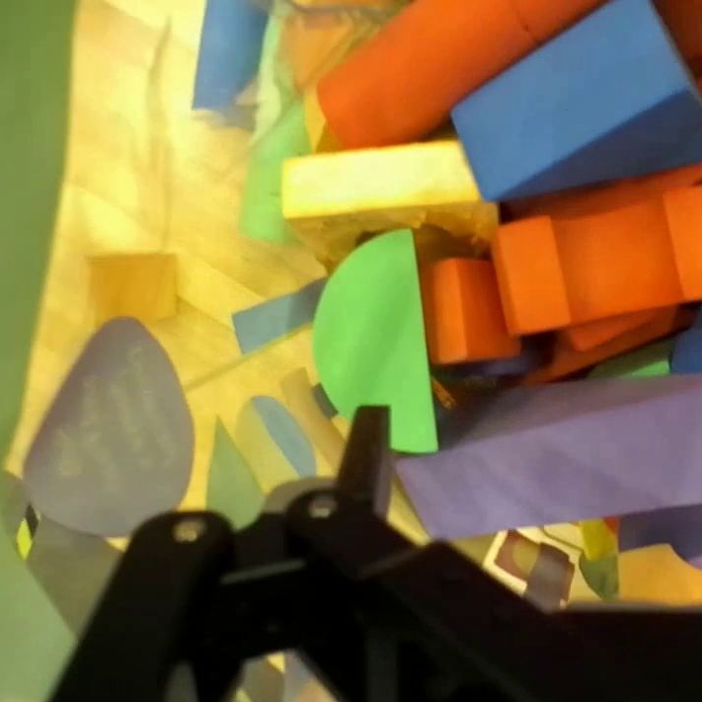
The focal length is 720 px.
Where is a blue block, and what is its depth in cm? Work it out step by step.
Pixel: (590, 115)
Edge pixels: (473, 171), (686, 68)
Apparent size = √((686 - 473)² + (171 - 68)²) = 237 px
Real size ≈ 7.2 cm
Distance from the camera = focal length · real size / apparent size = 720 · 7.2 / 237 = 21.9 cm
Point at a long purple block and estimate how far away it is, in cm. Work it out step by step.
Pixel: (582, 450)
Edge pixels: (588, 380), (607, 515)
Apparent size = √((607 - 588)² + (515 - 380)²) = 136 px
Real size ≈ 5.1 cm
Distance from the camera = focal length · real size / apparent size = 720 · 5.1 / 136 = 27.0 cm
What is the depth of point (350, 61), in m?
0.250
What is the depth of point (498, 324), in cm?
27.0
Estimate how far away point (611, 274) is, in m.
0.248
